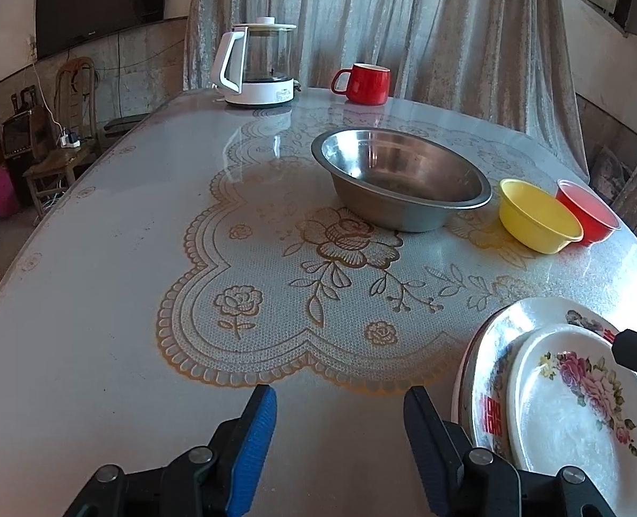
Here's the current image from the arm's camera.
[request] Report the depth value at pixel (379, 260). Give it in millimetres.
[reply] 259 millimetres
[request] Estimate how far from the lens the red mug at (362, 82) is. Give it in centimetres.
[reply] 60.9 centimetres
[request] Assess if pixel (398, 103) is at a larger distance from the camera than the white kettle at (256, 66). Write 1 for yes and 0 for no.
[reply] 1
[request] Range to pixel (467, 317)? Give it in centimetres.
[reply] 22.1 centimetres
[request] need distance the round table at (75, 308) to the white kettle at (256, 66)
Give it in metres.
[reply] 0.504 metres
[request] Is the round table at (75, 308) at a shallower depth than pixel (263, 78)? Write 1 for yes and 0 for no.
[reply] 1
